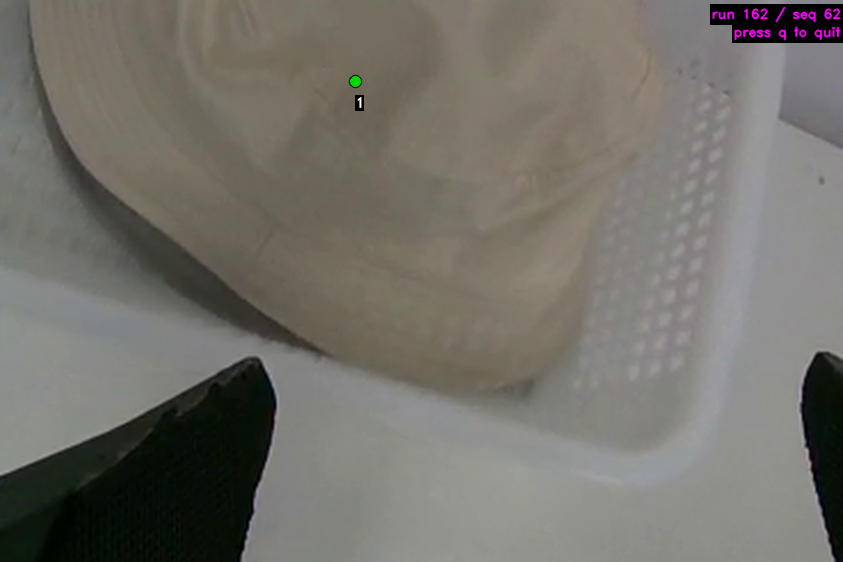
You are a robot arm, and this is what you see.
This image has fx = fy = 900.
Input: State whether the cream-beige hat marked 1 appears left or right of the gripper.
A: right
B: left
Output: B
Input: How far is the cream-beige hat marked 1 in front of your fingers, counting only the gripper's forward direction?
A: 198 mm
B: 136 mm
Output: B
